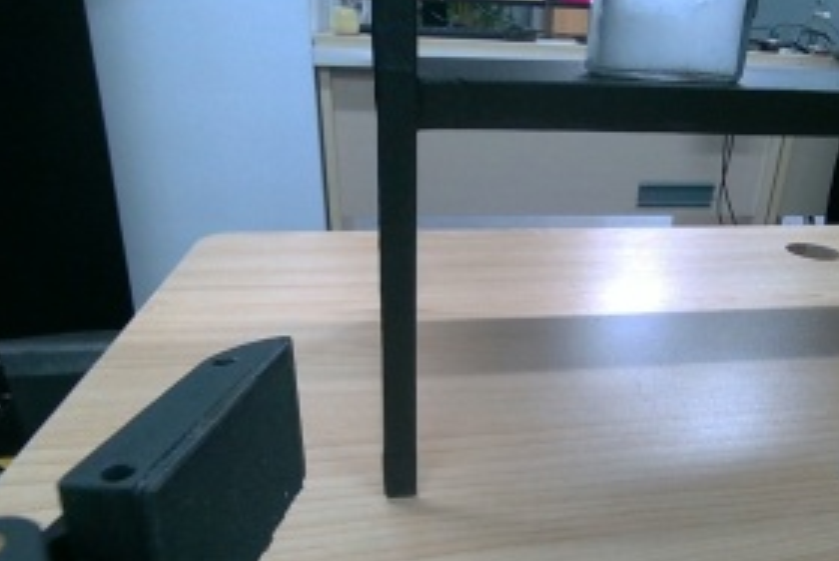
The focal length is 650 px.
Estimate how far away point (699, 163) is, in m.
1.76
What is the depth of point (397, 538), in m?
0.27
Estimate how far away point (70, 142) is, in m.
1.27
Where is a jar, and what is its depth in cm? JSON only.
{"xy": [672, 13], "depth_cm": 23.9}
